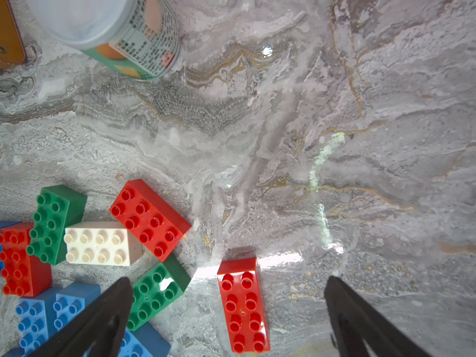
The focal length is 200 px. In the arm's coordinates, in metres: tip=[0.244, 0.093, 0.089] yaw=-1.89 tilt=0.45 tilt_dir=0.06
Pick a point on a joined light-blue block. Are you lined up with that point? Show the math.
Joined light-blue block: pixel (34, 309)
Where the gripper would land: (244, 233)
Error right in the picture ~ -0.204 m
Error up in the picture ~ -0.079 m
Picture right, in the arm's axes = (cos(yaw), sin(yaw)) = (cos(-1.89), sin(-1.89)) = (-0.314, -0.949)
Picture up, in the arm's axes = (-sin(yaw), cos(yaw)) = (0.949, -0.314)
Move = error right * picture right + error up * picture up = -0.204 * (-0.314, -0.949) + (-0.079) * (0.949, -0.314) = (-0.011, 0.218) m
New position = tip + move = (0.244, 0.093) + (-0.011, 0.218) = (0.233, 0.311) m
Distance to move = sqrt((-0.011)**2 + 0.218**2) = 0.218 m
Lined up (within 0.02 m)? 0.218 >= 0.02, so no
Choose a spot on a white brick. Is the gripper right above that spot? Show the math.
White brick: pixel (100, 243)
Where the gripper would land: (244, 233)
Error right in the picture ~ -0.124 m
Error up in the picture ~ -0.010 m
Picture right, in the arm's axes = (cos(yaw), sin(yaw)) = (cos(-1.89), sin(-1.89)) = (-0.314, -0.949)
Picture up, in the arm's axes = (-sin(yaw), cos(yaw)) = (0.949, -0.314)
Move = error right * picture right + error up * picture up = -0.124 * (-0.314, -0.949) + (-0.010) * (0.949, -0.314) = (0.029, 0.121) m
New position = tip + move = (0.244, 0.093) + (0.029, 0.121) = (0.273, 0.214) m
Distance to move = sqrt(0.029**2 + 0.121**2) = 0.124 m
Lined up (within 0.02 m)? 0.124 >= 0.02, so no
